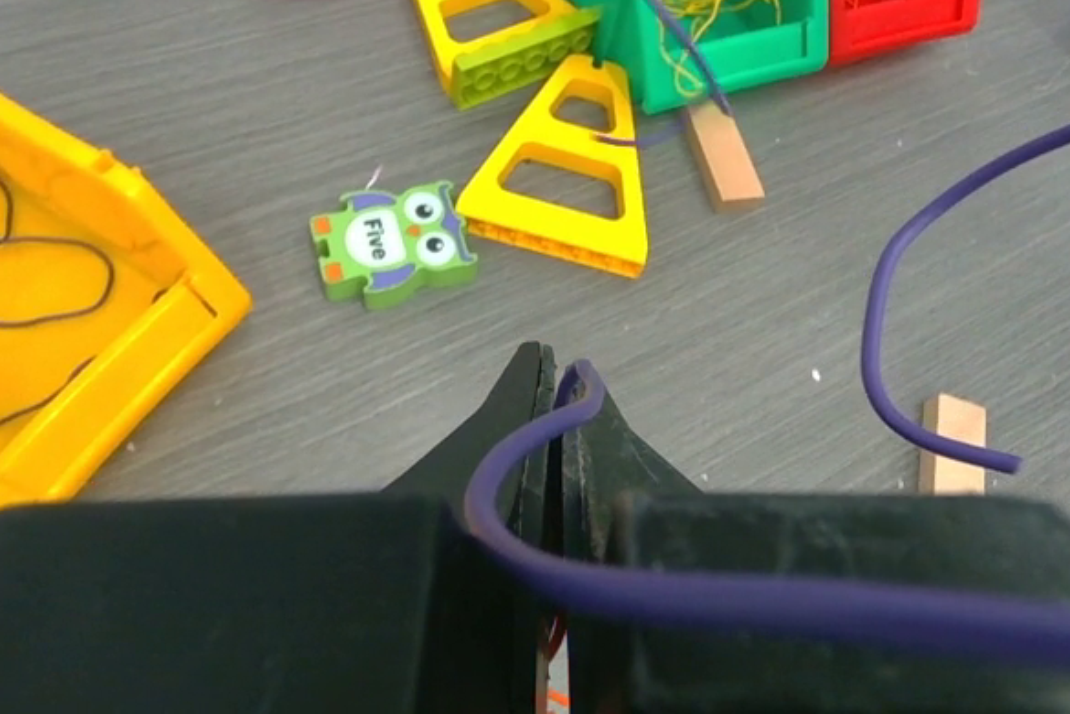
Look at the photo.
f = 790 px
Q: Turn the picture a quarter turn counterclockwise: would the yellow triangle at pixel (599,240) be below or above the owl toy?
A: above
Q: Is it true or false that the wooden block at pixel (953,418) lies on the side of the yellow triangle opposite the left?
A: true
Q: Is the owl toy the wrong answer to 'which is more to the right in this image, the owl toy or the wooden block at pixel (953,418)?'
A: yes
